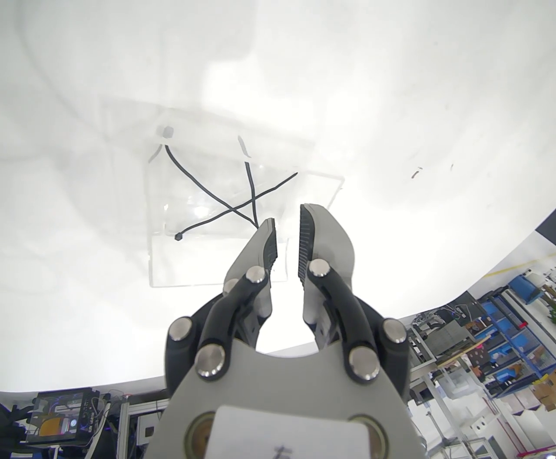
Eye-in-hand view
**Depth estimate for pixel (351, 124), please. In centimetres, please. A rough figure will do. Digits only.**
14

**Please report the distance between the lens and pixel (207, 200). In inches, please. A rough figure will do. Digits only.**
6

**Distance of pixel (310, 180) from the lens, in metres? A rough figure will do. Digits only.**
0.16

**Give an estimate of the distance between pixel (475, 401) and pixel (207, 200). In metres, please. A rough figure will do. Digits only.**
6.26

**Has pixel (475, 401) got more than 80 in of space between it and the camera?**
Yes

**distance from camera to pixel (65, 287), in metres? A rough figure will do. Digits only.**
0.16

